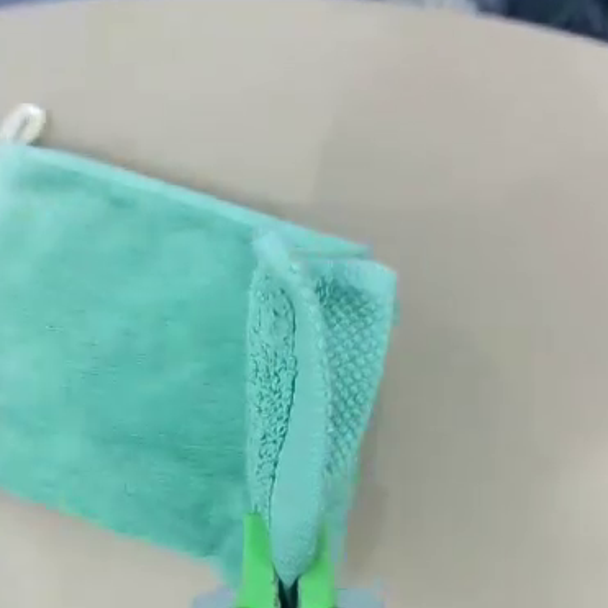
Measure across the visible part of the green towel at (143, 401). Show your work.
Actual size ≈ 17.2 cm
Edge pixels: (103, 525), (210, 196)
Apparent size = √((210 - 103)² + (525 - 196)²) = 346 px
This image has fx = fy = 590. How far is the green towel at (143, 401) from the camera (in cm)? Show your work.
Depth = focal length × actual size / apparent size = 590 × 17.2 / 346 = 29.3 cm
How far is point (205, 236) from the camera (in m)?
0.27
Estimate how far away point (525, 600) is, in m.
0.30
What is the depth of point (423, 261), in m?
0.27
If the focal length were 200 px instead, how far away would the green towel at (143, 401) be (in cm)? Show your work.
Depth = focal length × actual size / apparent size = 200 × 17.2 / 346 = 9.9 cm
